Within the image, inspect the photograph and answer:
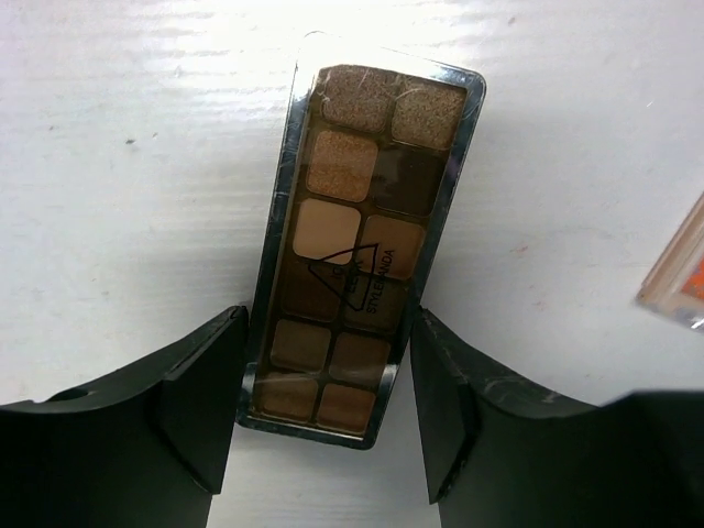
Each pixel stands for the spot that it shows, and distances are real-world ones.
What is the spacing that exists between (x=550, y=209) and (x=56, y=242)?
0.532ft

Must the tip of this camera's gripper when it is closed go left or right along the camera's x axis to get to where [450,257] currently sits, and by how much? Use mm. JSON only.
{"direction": "right", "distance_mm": 40}

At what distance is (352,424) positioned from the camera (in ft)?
0.517

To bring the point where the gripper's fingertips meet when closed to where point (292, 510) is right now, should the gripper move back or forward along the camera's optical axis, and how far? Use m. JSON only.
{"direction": "forward", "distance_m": 0.032}

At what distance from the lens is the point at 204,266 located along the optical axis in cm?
14.5

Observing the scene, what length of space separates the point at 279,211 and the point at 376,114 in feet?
0.134

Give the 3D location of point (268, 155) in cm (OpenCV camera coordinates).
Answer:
(-2.3, -3.5, 13.2)

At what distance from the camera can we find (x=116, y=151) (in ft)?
0.436

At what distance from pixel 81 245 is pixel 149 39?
70mm

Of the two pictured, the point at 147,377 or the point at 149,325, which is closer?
the point at 147,377

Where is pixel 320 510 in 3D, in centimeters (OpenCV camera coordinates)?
(-1.0, 10.3, 18.1)

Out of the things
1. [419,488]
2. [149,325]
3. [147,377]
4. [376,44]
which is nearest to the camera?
[147,377]

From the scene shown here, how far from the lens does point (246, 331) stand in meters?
0.143

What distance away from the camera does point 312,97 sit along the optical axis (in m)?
0.123

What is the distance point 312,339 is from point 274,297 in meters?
0.020

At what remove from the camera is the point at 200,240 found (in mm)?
142

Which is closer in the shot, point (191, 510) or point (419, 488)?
point (191, 510)

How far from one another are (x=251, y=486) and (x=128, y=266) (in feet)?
0.336

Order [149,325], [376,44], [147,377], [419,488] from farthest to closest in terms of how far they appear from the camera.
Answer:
[419,488] → [149,325] → [376,44] → [147,377]

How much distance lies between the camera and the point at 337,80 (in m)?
0.122

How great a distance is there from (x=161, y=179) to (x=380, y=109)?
0.071 metres

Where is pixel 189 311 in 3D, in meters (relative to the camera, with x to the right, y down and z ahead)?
(-0.054, 0.015, 0.151)

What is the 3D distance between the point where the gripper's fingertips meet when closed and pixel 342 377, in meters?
0.023

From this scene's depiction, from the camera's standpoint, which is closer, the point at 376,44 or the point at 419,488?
the point at 376,44

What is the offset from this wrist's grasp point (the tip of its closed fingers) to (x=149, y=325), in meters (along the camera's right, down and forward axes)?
(-0.064, 0.003, 0.003)

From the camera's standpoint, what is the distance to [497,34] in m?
0.120

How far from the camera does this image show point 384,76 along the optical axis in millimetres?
121
